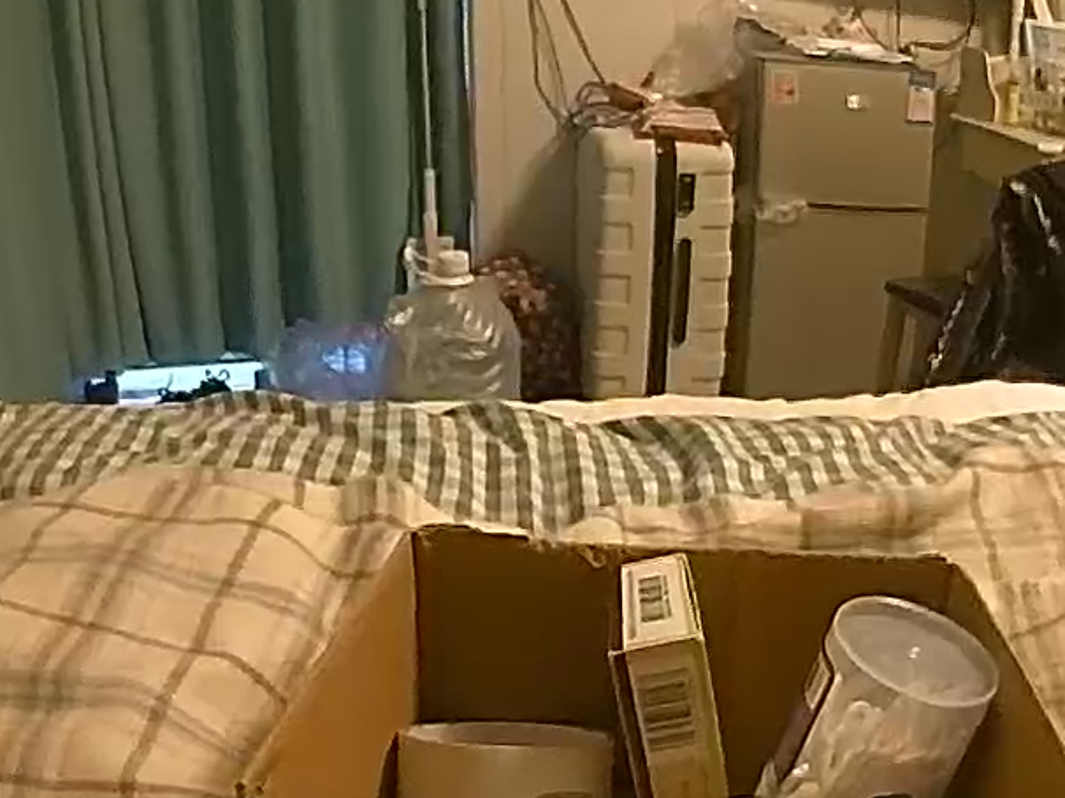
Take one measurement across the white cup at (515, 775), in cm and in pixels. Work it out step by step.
True size ≈ 7.6 cm
Edge pixels: (395, 771), (612, 779)
Size in the image = √((612 - 395)² + (779 - 771)²) = 217 px
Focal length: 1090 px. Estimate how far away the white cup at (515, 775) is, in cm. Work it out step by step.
Distance = focal length · true size / size in the image = 1090 · 7.6 / 217 = 38.2 cm
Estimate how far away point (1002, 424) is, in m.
0.621
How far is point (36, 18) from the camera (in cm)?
211.0
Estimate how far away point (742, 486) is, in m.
0.595
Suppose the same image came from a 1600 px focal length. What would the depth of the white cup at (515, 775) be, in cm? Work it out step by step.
Distance = focal length · true size / size in the image = 1600 · 7.6 / 217 = 56.0 cm
